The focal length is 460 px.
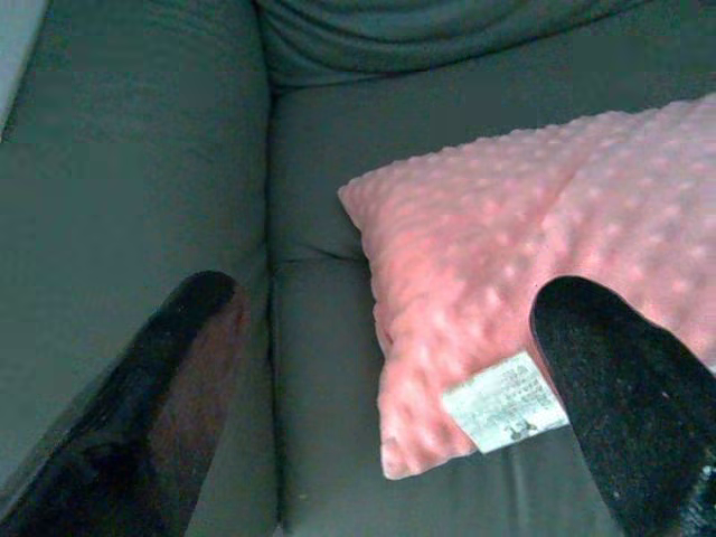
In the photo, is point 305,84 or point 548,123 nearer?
point 548,123

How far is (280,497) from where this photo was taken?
0.302 m

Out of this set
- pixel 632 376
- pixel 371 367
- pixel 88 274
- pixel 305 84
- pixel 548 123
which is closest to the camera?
pixel 632 376

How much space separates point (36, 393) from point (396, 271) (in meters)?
0.210

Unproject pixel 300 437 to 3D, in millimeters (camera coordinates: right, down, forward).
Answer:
(-43, 118, 314)

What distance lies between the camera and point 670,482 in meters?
0.062

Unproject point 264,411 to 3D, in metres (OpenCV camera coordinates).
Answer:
(-0.066, 0.098, 0.308)

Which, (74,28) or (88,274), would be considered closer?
(88,274)

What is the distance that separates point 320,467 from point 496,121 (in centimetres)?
34.6

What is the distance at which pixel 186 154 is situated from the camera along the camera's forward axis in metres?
0.333

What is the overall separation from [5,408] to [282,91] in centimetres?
42.3

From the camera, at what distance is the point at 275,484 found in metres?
0.296

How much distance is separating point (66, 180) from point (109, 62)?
0.402 feet

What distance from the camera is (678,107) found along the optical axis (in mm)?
313

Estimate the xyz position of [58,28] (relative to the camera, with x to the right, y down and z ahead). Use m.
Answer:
(-0.251, -0.199, 0.372)

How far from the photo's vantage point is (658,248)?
240 millimetres

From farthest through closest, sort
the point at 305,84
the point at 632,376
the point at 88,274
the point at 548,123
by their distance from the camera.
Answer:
the point at 305,84 → the point at 548,123 → the point at 88,274 → the point at 632,376

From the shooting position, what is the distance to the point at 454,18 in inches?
18.44

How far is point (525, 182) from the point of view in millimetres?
292

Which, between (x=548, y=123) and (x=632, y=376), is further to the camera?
(x=548, y=123)

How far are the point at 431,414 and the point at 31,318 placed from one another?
227 mm

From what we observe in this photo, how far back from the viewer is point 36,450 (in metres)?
0.058

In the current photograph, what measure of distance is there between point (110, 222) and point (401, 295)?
7.40 inches
